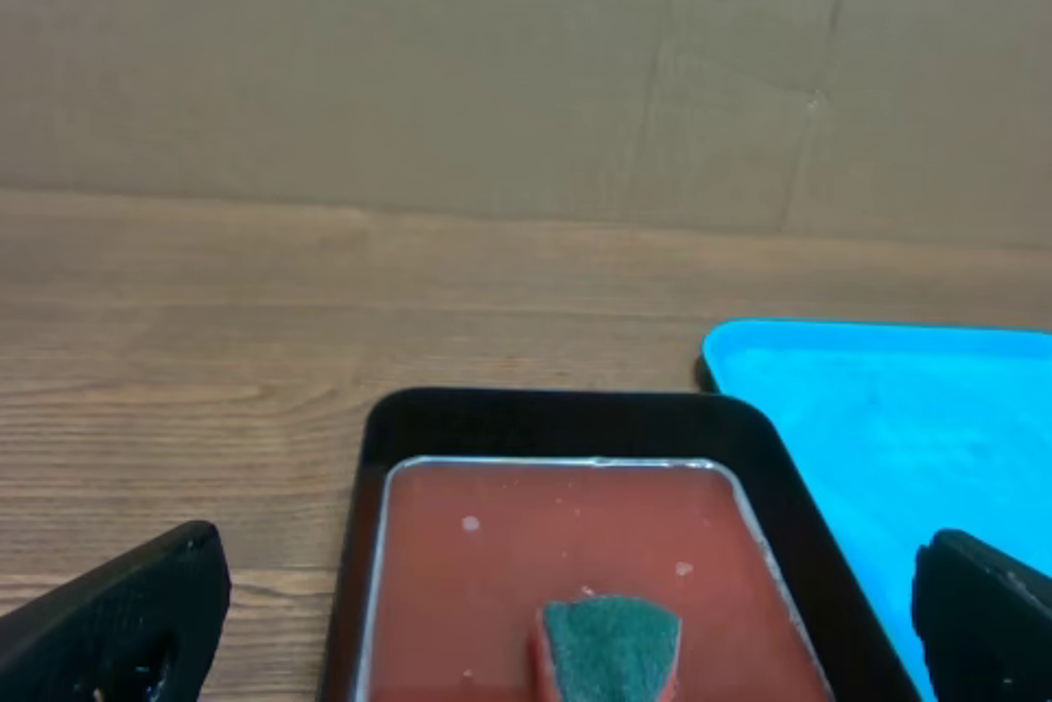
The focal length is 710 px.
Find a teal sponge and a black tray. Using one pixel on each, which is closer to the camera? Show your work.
Teal sponge: at (606, 637), depth ≈ 24.3 cm
Black tray: at (431, 420), depth ≈ 33.4 cm
Depths: 24.3 < 33.4
Answer: teal sponge
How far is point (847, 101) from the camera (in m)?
0.61
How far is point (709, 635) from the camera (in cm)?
27.8
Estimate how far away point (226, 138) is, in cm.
55.4
